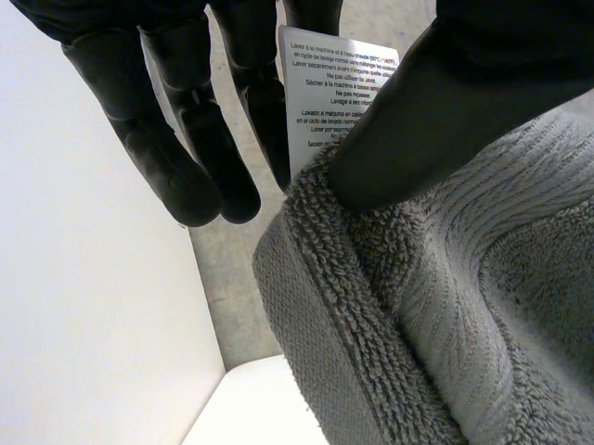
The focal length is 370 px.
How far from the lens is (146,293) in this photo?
0.513 m

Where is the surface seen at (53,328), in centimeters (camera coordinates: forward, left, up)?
(33.8, 22.9, -9.7)

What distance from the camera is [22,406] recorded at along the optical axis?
0.290 metres

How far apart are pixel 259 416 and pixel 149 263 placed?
27.2 cm

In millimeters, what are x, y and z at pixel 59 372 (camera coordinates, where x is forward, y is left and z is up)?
(333, 220, -136)

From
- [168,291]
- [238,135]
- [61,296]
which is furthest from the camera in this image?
[238,135]

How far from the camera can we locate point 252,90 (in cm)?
14.8

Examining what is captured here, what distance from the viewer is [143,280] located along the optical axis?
20.32 inches

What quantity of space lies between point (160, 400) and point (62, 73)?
0.439 meters

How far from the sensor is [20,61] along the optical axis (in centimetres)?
38.6

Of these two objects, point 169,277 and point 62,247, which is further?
point 169,277

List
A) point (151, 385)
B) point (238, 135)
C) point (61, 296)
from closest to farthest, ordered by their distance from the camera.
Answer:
1. point (61, 296)
2. point (151, 385)
3. point (238, 135)

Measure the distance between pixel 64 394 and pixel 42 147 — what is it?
0.823 feet

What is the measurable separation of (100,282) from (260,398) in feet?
0.969

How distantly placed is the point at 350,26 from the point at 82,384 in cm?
77.1

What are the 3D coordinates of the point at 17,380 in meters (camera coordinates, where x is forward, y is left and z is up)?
(0.290, 0.225, -0.125)

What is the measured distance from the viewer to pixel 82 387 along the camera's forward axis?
35.4 centimetres

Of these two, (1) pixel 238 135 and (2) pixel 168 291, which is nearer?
(2) pixel 168 291

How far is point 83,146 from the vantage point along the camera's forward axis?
18.00 inches

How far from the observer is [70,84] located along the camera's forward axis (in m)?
0.464

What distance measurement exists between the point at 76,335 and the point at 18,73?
0.913 feet

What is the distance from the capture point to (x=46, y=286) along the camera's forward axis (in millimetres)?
343

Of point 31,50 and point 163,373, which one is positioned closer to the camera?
point 31,50
